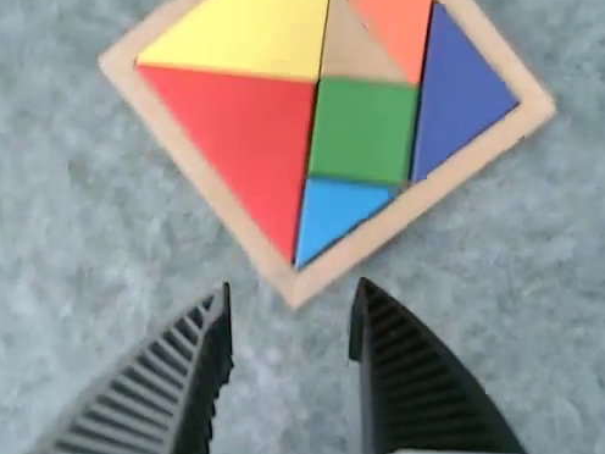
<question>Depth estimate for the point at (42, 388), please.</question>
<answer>8.2 in</answer>
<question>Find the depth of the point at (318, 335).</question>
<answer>7.8 in</answer>
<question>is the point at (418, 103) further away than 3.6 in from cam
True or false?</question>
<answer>true</answer>
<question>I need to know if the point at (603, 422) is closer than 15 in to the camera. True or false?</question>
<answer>true</answer>
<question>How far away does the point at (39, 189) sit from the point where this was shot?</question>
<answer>8.1 in</answer>
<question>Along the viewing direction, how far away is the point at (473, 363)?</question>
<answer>7.7 in</answer>
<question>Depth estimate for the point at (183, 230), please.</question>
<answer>7.9 in</answer>
